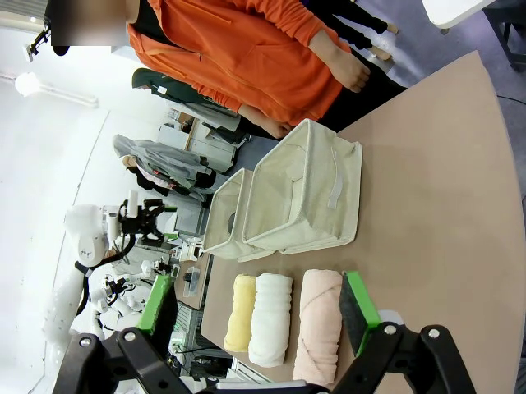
Looking through the camera, the pale pink towel at (320, 316) is about 18.6 inches away.
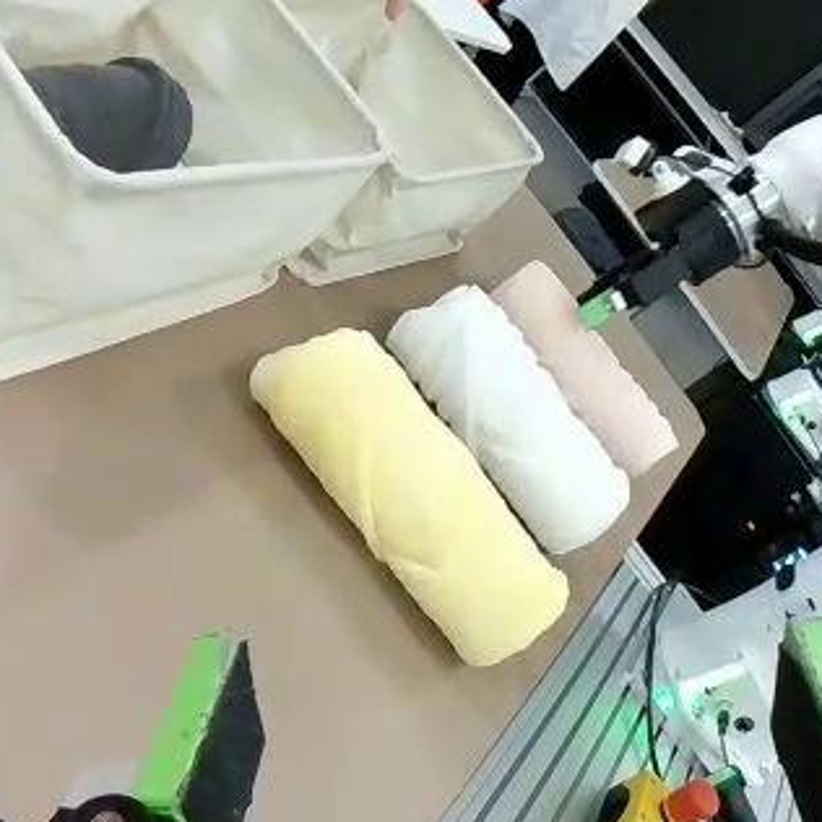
Looking through the camera, the yellow towel at (396, 472) is about 20.7 inches away.
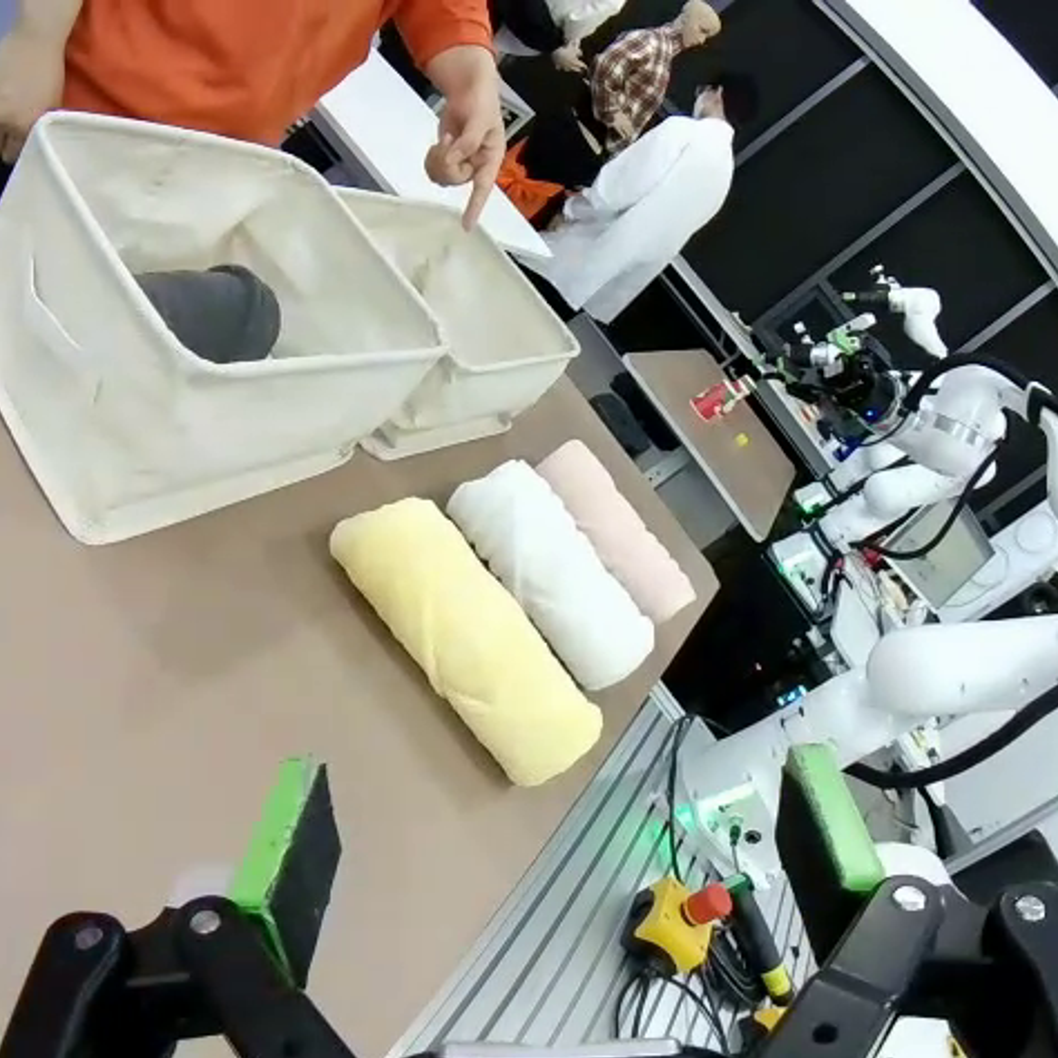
Looking through the camera, the yellow towel at (465, 630) is about 20.8 inches away.
